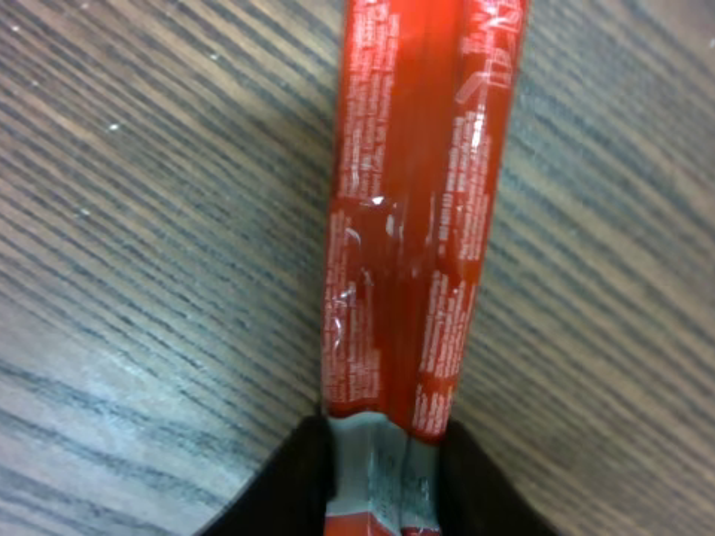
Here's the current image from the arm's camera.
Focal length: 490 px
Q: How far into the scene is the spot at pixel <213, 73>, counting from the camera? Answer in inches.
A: 3.5 in
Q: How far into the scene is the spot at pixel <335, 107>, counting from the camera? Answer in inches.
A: 3.5 in
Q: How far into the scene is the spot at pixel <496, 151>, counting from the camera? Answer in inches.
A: 3.4 in
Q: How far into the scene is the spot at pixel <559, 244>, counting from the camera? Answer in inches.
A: 3.6 in
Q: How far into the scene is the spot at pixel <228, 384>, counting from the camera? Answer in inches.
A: 3.8 in
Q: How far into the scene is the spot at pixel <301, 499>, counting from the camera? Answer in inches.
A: 2.7 in
